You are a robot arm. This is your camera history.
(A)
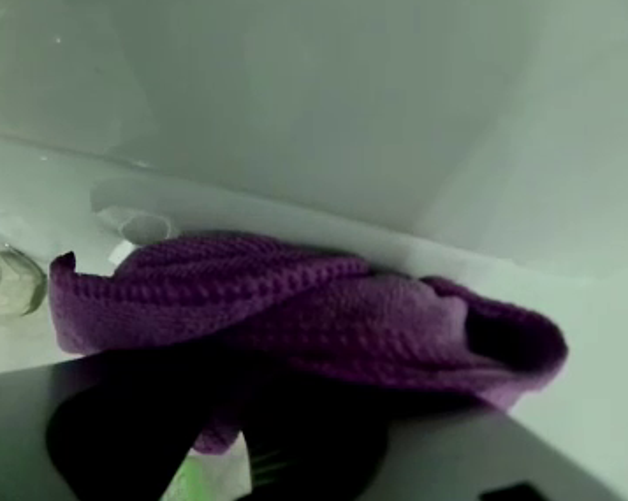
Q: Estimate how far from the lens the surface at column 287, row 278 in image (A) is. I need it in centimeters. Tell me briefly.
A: I'd estimate 9.4 centimetres.
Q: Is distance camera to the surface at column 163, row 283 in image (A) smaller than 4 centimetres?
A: No
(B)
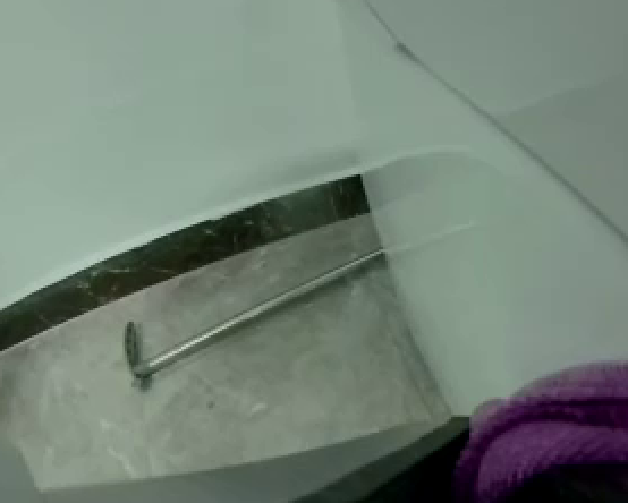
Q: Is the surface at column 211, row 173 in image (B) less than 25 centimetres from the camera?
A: No
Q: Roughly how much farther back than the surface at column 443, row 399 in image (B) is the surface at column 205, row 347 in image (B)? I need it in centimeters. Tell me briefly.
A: Roughly 16.2 centimetres.
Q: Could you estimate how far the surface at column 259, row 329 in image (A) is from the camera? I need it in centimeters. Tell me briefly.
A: Close to 9.3 centimetres.
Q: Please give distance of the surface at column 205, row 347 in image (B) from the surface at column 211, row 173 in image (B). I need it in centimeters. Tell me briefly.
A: roughly 27.1 centimetres
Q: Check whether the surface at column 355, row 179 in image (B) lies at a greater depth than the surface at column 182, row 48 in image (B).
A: Yes
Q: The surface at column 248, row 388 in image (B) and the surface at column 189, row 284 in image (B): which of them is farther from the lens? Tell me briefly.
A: The surface at column 189, row 284 in image (B) is the farther one.
